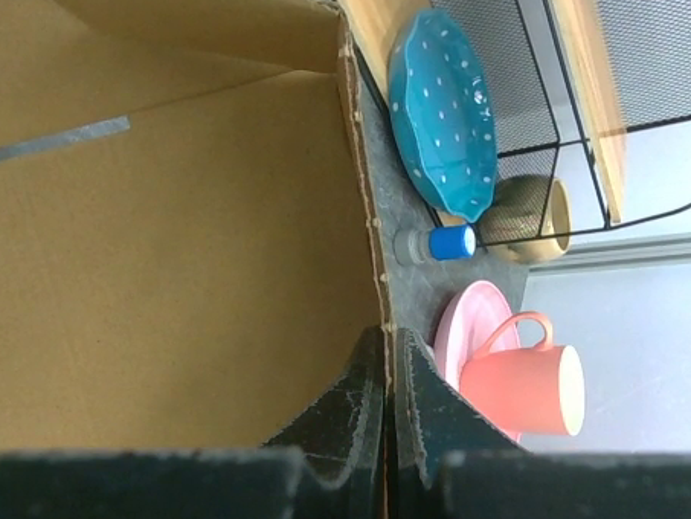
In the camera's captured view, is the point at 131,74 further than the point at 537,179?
No

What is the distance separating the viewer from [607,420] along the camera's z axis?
0.632 m

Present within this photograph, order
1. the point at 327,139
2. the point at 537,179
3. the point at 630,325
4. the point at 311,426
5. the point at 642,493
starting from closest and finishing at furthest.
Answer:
1. the point at 642,493
2. the point at 311,426
3. the point at 327,139
4. the point at 537,179
5. the point at 630,325

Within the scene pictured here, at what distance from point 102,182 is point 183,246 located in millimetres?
30

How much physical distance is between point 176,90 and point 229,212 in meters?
0.038

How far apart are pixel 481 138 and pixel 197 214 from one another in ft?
1.592

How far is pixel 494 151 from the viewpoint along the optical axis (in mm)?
623

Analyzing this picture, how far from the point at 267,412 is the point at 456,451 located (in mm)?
109

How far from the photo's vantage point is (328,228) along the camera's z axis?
165mm

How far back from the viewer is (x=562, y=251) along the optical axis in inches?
24.61

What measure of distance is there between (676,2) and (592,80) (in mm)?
130

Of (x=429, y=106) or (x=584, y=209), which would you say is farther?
(x=584, y=209)

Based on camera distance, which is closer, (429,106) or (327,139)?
(327,139)

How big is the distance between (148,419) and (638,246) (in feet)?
2.469

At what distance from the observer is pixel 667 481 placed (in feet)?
0.103

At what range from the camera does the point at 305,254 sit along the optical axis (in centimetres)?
16.9

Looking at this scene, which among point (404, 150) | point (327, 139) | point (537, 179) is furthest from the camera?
point (537, 179)

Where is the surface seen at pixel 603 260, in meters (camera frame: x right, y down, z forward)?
(0.356, 0.001, 0.794)

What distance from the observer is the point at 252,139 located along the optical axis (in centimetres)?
17.2

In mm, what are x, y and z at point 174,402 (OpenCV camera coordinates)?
(-49, 42, 179)

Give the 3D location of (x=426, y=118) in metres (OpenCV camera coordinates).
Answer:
(0.072, -0.125, 0.525)

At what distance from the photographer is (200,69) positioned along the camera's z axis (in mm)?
171

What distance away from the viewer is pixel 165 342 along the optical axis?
182 millimetres
